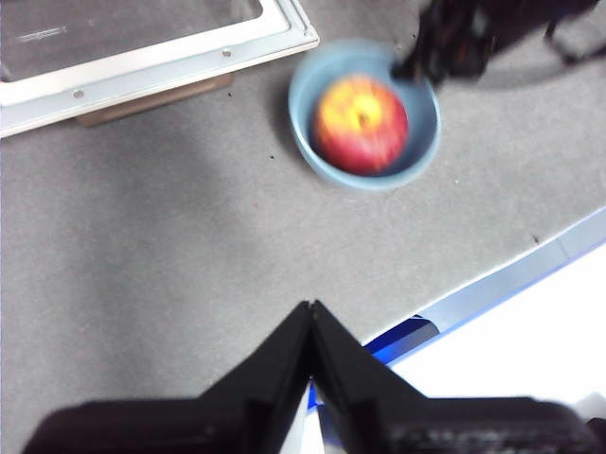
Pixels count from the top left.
The bowl at (308, 143) sits 38 cm from the camera.
Checking the point at (392, 379) against the point at (171, 204), the farther from the camera turns out to be the point at (171, 204).
The z-distance from the camera to the point at (530, 165) is 45 cm.
The point at (171, 204) lies at a distance from the bowl at (308, 143) of about 13 cm.
The point at (303, 43) and the point at (392, 379) sit about 36 cm from each other.
Looking through the camera, the point at (298, 220) is about 38 cm away.
The depth of the point at (303, 43) is 39 cm.
The depth of the point at (578, 393) is 40 cm.
